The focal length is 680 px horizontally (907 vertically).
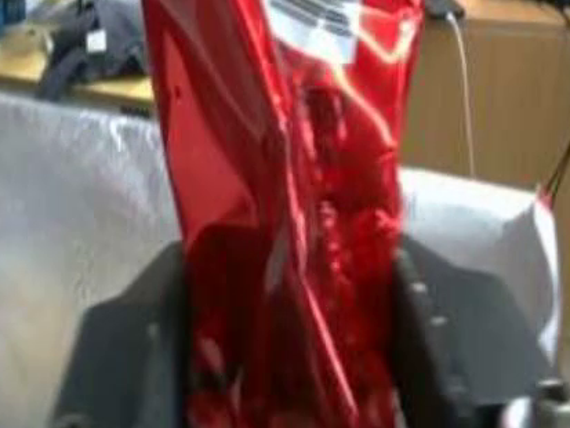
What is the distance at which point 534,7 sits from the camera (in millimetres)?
1394

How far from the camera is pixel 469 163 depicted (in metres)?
1.45

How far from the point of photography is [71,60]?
1141mm

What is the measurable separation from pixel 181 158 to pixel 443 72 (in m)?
1.33

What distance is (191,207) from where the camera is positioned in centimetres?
11.7

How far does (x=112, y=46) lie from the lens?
113.3 cm

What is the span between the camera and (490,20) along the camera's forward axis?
1348 millimetres

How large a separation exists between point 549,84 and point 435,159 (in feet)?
0.80

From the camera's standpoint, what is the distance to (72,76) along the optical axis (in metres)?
1.12

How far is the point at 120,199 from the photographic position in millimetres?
285

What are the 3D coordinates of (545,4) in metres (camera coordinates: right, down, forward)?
(0.521, -0.315, 1.406)

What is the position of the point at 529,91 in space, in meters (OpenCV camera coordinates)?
(0.485, -0.183, 1.396)

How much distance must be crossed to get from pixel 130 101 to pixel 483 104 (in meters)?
0.73
